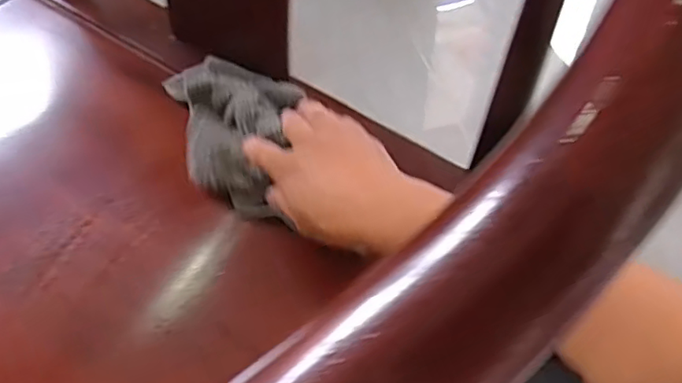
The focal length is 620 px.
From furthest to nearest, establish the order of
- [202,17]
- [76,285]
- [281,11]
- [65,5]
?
[65,5], [202,17], [281,11], [76,285]

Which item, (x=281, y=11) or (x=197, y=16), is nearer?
(x=281, y=11)

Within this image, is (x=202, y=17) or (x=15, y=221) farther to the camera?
(x=202, y=17)

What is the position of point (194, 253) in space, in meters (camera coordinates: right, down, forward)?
(-0.102, 0.043, 0.441)

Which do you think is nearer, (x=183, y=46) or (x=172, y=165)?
(x=172, y=165)

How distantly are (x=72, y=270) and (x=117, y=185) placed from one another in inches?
3.06

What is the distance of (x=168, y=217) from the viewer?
46.2cm

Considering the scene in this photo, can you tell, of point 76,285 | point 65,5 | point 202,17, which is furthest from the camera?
point 65,5

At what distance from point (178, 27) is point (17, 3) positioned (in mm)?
179

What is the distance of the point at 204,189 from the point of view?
466 mm

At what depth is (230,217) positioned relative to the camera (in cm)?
45.6

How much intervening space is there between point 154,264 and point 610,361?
0.295 meters

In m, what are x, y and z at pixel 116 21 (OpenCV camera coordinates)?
(-0.211, -0.161, 0.597)

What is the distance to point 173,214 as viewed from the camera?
0.463m

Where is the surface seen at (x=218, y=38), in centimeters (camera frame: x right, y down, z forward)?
(-10.5, -13.1, 53.7)

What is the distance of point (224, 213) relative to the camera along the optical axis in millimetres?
459

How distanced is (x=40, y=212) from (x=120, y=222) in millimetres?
64

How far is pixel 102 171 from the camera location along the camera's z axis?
1.625 feet

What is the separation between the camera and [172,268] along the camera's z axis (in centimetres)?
43.4

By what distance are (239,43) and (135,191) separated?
14.8cm

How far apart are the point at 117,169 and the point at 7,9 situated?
0.248 metres

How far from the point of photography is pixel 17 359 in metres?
0.396

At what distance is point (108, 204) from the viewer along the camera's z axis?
474 millimetres
